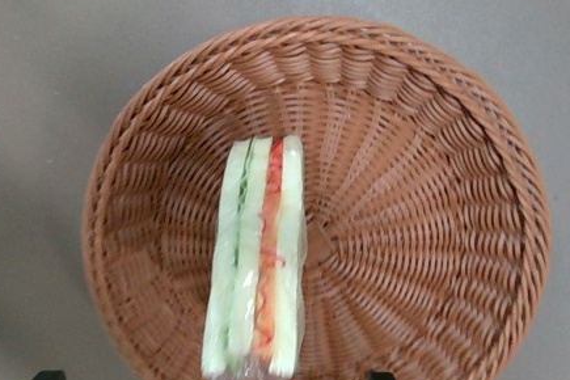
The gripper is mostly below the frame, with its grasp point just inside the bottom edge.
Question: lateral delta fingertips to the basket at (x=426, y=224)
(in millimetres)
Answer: Right: 128 millimetres.

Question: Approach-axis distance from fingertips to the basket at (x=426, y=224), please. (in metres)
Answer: About 0.189 metres.

